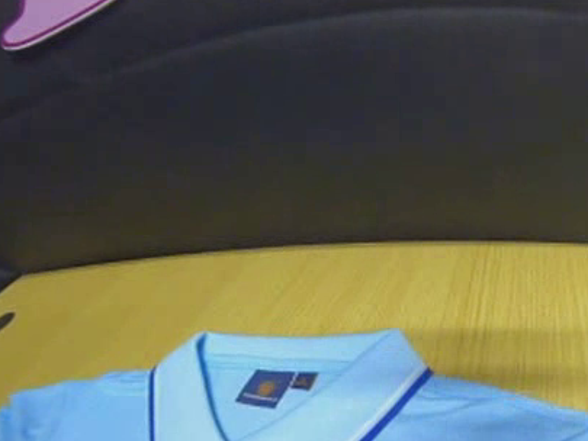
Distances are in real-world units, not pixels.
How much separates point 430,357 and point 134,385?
20.3cm

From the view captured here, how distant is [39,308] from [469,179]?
0.495 m

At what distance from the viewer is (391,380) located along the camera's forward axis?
20.9 cm

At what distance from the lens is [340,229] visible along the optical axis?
36.0 cm

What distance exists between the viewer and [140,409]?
253 millimetres

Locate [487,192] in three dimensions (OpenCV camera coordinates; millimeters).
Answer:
(131, -29, 291)

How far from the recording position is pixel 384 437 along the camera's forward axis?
0.592ft

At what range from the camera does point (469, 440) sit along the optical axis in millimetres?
164

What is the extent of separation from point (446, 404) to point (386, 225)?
18.2 centimetres

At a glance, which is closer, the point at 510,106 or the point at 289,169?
the point at 510,106

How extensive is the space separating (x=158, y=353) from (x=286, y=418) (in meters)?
0.140

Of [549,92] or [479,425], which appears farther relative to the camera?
[549,92]

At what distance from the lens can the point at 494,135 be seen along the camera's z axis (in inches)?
10.23

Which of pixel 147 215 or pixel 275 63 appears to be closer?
pixel 275 63

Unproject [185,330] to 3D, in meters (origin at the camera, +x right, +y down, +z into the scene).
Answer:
(-0.086, 0.089, 0.324)

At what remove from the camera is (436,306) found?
26.5cm

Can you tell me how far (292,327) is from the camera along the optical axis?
287mm

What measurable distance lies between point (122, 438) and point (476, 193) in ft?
0.994

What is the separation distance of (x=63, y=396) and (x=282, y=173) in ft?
0.853

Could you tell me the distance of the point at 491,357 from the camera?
212 mm

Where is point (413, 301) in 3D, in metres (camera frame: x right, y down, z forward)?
(0.078, 0.059, 0.276)

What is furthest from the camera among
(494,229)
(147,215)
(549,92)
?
(147,215)

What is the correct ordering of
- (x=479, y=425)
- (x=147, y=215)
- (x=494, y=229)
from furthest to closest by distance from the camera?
1. (x=147, y=215)
2. (x=494, y=229)
3. (x=479, y=425)
